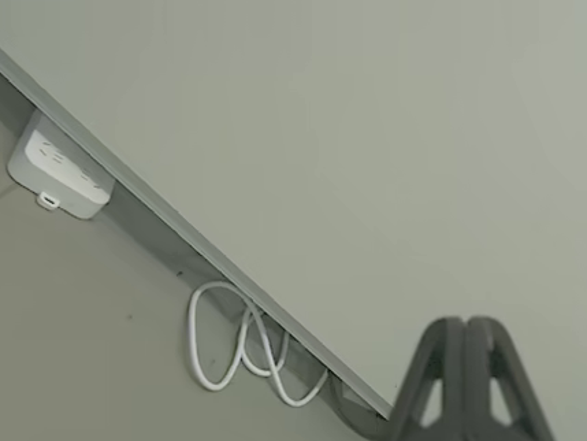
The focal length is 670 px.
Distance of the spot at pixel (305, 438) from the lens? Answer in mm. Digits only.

821

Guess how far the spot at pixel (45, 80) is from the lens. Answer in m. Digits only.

0.736

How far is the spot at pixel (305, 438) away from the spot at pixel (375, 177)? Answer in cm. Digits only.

34.4

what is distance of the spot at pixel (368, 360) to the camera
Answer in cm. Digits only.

80.5

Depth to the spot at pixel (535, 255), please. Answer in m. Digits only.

0.679

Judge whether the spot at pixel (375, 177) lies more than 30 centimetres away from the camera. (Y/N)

Y.

